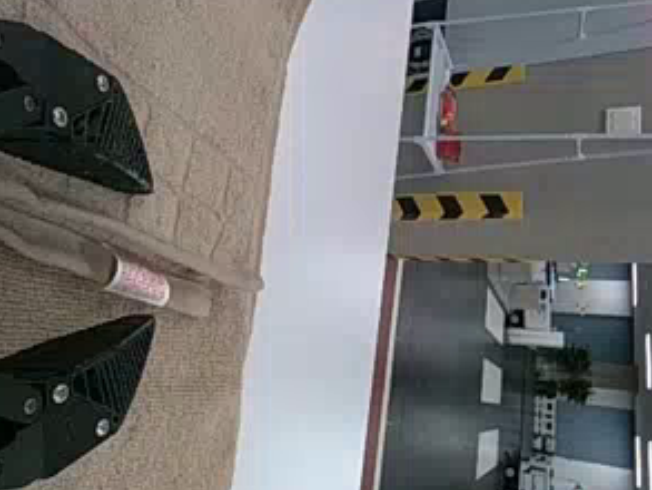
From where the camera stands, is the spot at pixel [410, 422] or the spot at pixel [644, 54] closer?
The closer one is the spot at pixel [644, 54].
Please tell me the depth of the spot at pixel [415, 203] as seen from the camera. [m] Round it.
About 2.2 metres from the camera.
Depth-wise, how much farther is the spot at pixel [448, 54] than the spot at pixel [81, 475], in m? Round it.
The spot at pixel [448, 54] is farther by 2.1 metres.
